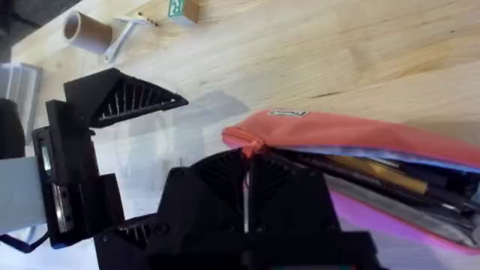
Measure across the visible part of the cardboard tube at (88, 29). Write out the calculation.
True size ≈ 5.5 cm
Edge pixels: (80, 47), (93, 19)
Size in the image = √((93 − 80)² + (47 − 19)²) = 31 px
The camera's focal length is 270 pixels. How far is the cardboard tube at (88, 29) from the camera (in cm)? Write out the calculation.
Depth = focal length × true size / size in the image = 270 × 5.5 / 31 = 47.9 cm
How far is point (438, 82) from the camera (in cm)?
25.2
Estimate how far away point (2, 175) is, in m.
0.209
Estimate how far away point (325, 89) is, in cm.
30.4
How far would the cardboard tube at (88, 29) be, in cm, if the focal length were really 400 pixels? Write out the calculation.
Depth = focal length × true size / size in the image = 400 × 5.5 / 31 = 71.0 cm
